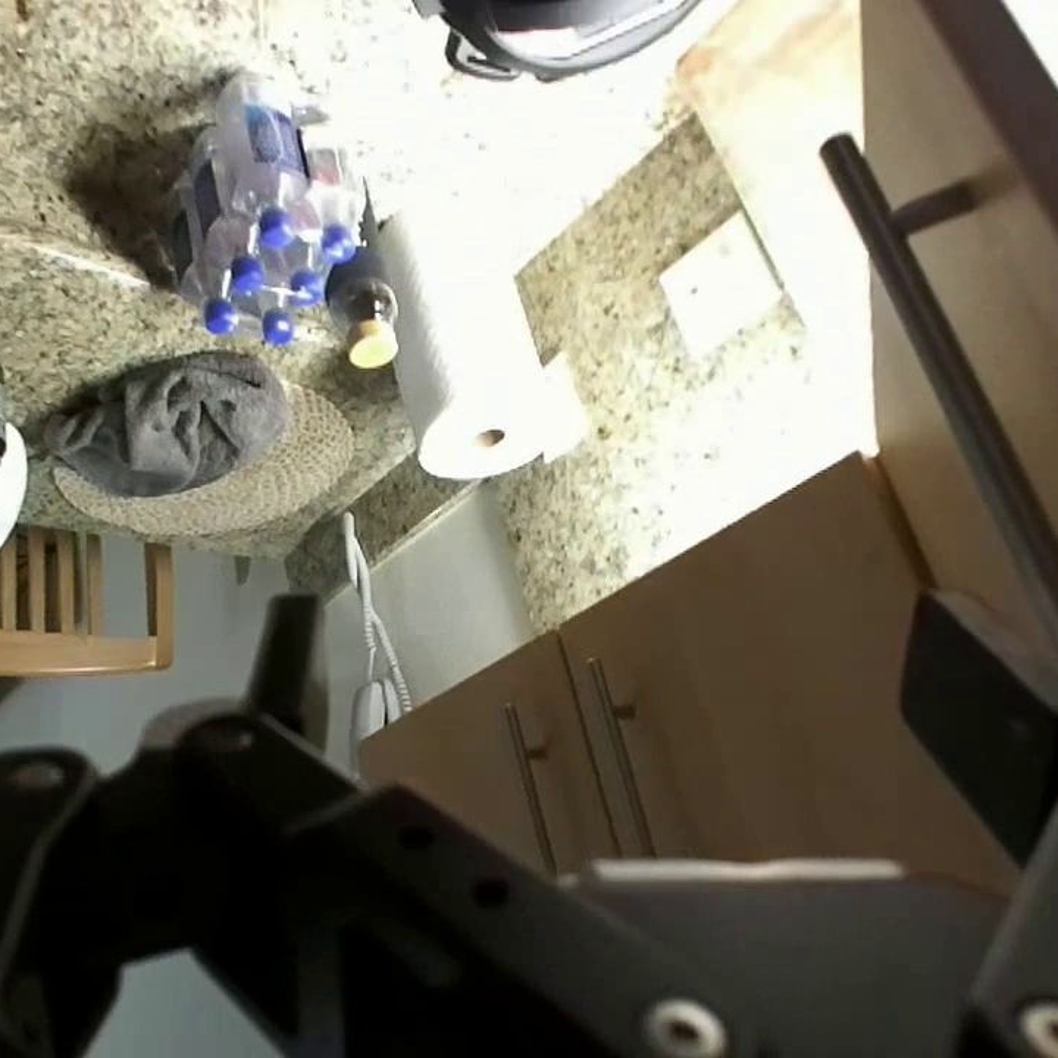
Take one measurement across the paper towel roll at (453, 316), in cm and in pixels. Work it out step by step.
Actual span ≈ 32.0 cm
Edges: (426, 205), (493, 473)
Span in pixels = sqrt((493 - 426)^2 + (473 - 205)^2) = 276 px
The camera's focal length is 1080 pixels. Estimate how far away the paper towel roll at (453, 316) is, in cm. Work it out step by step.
Depth = focal length * actual span / span in pixels = 1080 * 32.0 / 276 = 125.2 cm
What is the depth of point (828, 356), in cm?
101.7
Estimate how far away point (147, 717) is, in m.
2.04
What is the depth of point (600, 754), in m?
0.78
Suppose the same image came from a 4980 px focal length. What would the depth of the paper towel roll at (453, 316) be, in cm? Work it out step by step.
Depth = focal length * actual span / span in pixels = 4980 * 32.0 / 276 = 577.4 cm
